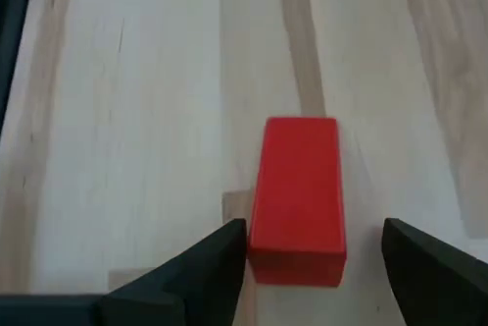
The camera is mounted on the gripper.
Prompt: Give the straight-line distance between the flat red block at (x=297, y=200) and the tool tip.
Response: 1.8 centimeters away.

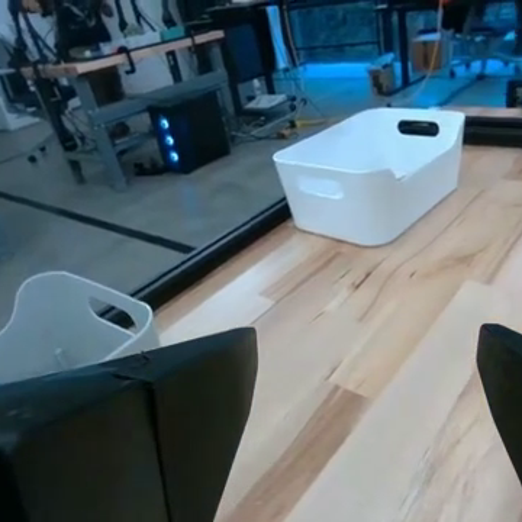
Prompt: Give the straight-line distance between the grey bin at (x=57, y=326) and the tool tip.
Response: 30.7 centimeters away.

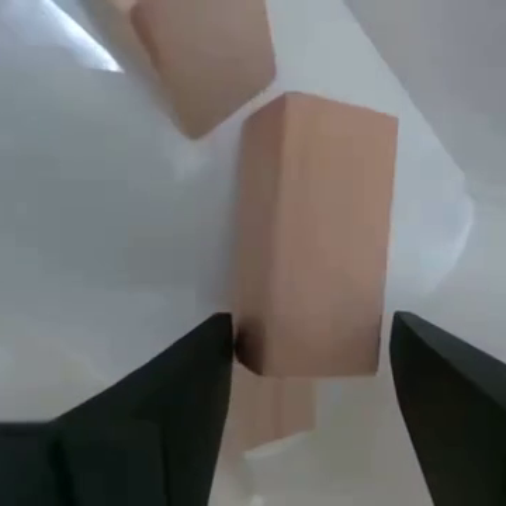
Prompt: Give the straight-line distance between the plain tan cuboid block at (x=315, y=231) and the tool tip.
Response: 2.7 centimeters away.

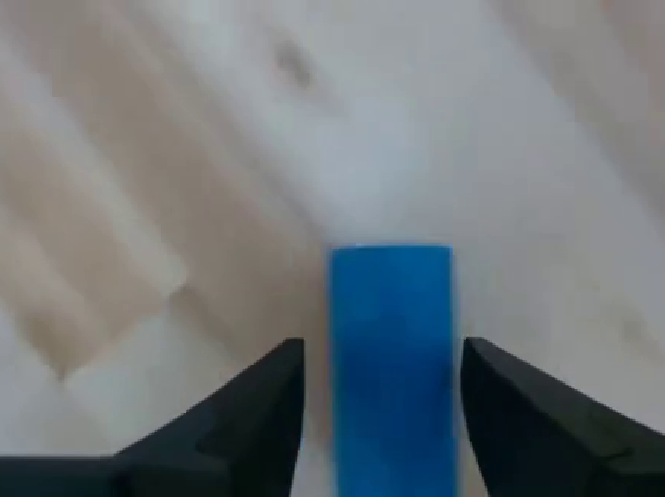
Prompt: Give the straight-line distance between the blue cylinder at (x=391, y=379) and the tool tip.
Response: 0.5 centimeters away.

